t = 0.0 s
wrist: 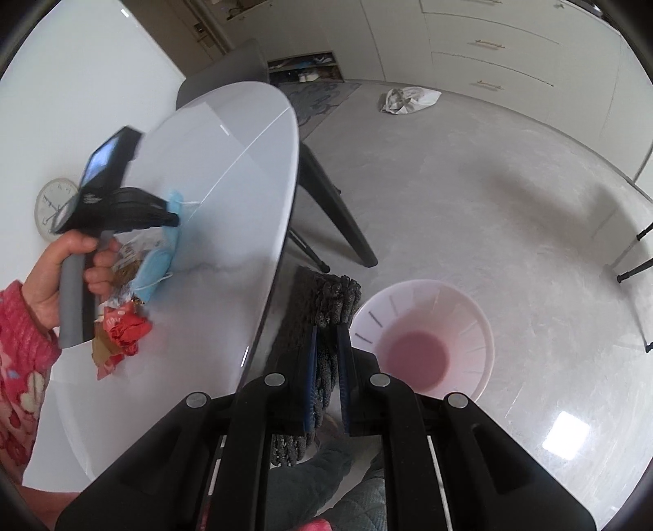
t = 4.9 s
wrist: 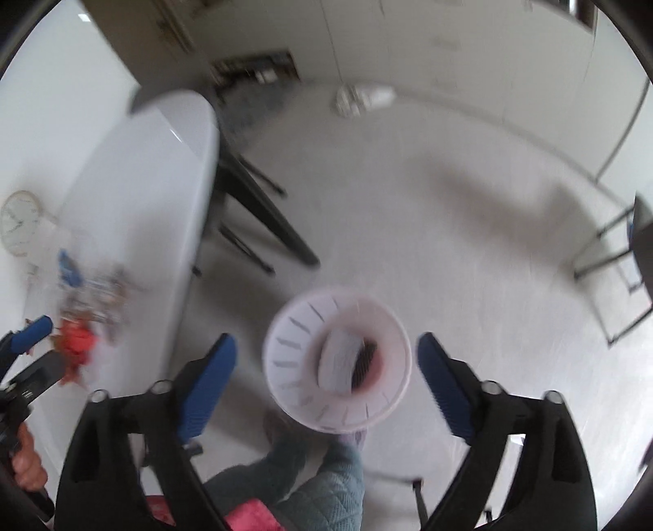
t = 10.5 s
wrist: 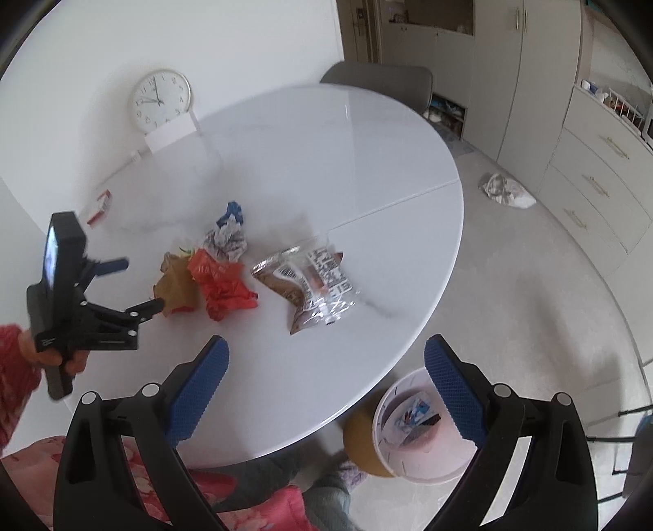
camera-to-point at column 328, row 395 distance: 240 mm
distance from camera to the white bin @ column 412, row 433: 539 mm
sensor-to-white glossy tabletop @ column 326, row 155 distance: 468 mm
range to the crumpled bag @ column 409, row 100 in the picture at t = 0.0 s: 1254 mm
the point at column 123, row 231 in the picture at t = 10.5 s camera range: 455 mm
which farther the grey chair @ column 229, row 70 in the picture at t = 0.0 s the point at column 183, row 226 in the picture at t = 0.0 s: the grey chair @ column 229, row 70 in the picture at t = 0.0 s
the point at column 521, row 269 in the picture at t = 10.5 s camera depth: 1051 mm
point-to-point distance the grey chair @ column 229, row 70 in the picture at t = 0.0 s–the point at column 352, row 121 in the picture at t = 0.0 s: 994 mm
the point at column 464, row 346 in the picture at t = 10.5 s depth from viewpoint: 918 mm
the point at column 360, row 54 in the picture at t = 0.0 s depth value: 1340 mm
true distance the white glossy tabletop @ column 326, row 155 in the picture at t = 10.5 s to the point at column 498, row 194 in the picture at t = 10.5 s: 1414 mm
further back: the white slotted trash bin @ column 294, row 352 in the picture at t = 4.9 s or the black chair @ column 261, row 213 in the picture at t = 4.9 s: the black chair
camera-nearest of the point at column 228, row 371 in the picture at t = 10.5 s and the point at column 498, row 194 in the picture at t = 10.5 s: the point at column 228, row 371 in the picture at t = 10.5 s
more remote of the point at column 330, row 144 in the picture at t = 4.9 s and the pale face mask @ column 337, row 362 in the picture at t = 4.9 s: the point at column 330, row 144 in the picture at t = 4.9 s
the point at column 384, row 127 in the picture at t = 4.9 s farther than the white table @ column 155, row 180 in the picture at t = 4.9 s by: 930 mm
